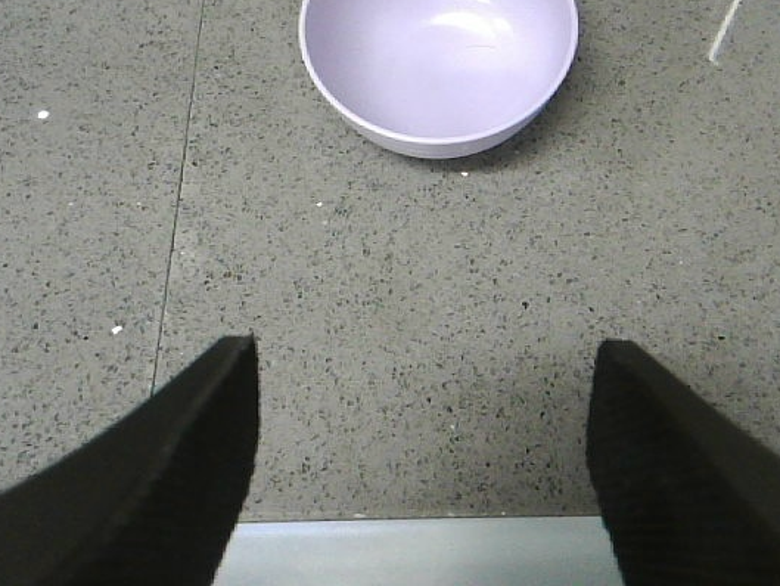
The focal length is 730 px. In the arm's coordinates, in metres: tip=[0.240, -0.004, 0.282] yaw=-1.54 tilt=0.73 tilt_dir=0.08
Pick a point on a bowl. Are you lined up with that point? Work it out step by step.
Bowl: at (438, 21)
Going straight down, the gripper lands at: (438, 449)
Gap right in the image ≈ -0.001 m
Gap up in the image ≈ 0.221 m
Image right, in the arm's axes = (cos(yaw), sin(yaw)) = (cos(-1.54), sin(-1.54)) = (0.031, -1.000)
Image up, in the arm's axes = (-sin(yaw), cos(yaw)) = (1.000, 0.031)
Move = gap right × image right + gap up × image up = -0.001 × (0.031, -1.000) + 0.221 × (1.000, 0.031) = (0.221, 0.008) m
Target = tip + move = (0.240, -0.004) + (0.221, 0.008) = (0.461, 0.004) m
Length of the move = √(0.221² + 0.008²) = 0.221 m
Lined up (within 0.02 m)? 0.221 ≥ 0.02, so no
